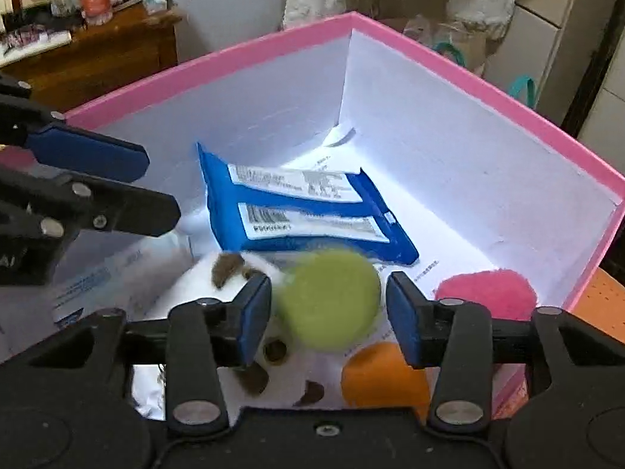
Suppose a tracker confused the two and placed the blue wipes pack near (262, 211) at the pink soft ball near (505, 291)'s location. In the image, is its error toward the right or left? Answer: right
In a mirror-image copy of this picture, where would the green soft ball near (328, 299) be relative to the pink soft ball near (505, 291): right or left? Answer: right
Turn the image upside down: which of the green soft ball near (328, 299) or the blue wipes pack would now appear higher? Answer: the green soft ball
